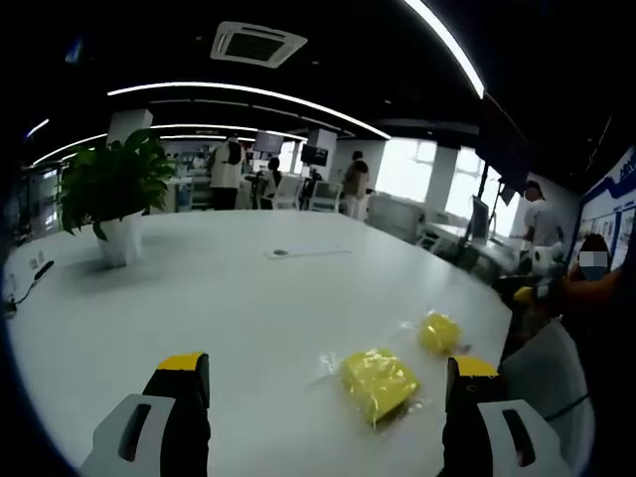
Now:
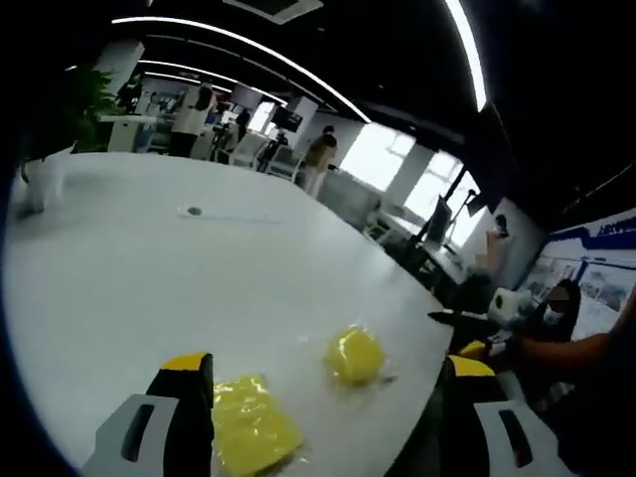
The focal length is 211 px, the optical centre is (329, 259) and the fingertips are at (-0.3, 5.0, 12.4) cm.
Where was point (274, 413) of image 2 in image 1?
[400, 366]
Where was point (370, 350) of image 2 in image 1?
[449, 327]
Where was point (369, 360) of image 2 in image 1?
[449, 331]
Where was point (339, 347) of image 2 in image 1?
[428, 327]
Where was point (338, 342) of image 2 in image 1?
[425, 324]
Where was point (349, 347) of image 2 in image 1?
[435, 326]
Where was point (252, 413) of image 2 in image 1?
[387, 367]
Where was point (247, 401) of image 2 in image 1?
[382, 360]
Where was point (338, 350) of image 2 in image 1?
[428, 329]
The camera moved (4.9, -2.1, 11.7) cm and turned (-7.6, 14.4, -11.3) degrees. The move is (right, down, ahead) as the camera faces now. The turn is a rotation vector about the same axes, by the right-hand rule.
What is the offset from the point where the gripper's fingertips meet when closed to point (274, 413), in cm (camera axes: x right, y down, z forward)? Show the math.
Match in image 1: (400, 366)
Lens distortion: too large to triangulate
Depth: about 14.2 cm
Right of the camera: about -4.7 cm
Down from the camera: about 13.3 cm
From the fingertips = (right, down, depth) - fingertips = (-4.7, 13.3, 14.2) - (-0.3, 5.0, 12.4) = (-4.4, 8.3, 1.8) cm
Between the fingers? no
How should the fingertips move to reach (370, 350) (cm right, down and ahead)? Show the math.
Match in image 1: (449, 327)
Lens distortion: too large to triangulate
Depth: about 27.1 cm
Right of the camera: about 5.7 cm
Down from the camera: about 12.6 cm
From the fingertips = (right, down, depth) - fingertips = (5.7, 12.6, 27.1) - (-0.3, 5.0, 12.4) = (6.0, 7.6, 14.7) cm
Between the fingers? no
